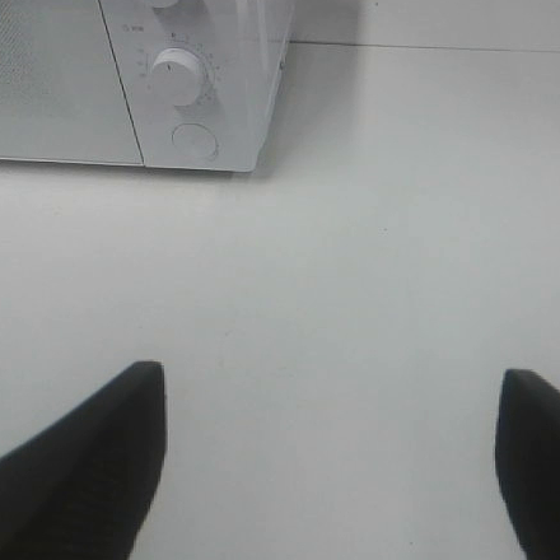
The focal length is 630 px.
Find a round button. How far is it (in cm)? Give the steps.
Location: (194, 139)
Opposite edges: (174, 138), (217, 143)
Apparent size = √((217 − 174)² + (143 − 138)²) = 43 px
Actual size ≈ 3.4 cm
Distance = focal length × actual size / apparent size = 630 × 3.4 / 43 = 49.8 cm
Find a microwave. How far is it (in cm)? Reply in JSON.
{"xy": [147, 64], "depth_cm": 45.8}
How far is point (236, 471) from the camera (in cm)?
36.3
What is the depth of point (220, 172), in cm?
54.8
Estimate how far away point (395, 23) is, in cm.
72.9
